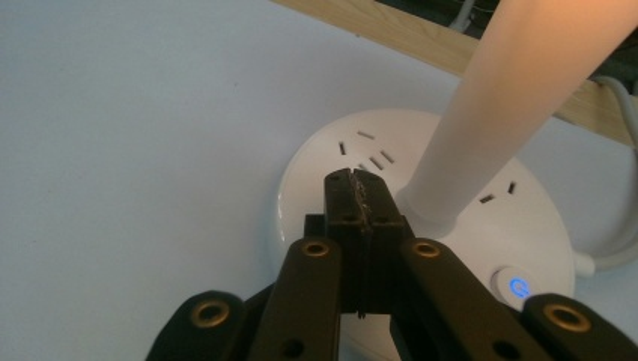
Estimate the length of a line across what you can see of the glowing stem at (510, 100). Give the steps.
Physical size ≈ 2.2 cm
Opposite edges: (470, 64), (539, 127)
Apparent size = √((539 - 470)² + (127 - 64)²) = 93 px
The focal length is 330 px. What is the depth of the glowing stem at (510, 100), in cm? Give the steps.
Distance = focal length × physical size / apparent size = 330 × 2.2 / 93 = 7.8 cm
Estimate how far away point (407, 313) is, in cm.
6.8
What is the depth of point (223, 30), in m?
0.234
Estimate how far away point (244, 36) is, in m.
0.232
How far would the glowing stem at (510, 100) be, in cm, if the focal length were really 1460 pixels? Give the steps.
Distance = focal length × physical size / apparent size = 1460 × 2.2 / 93 = 34.5 cm
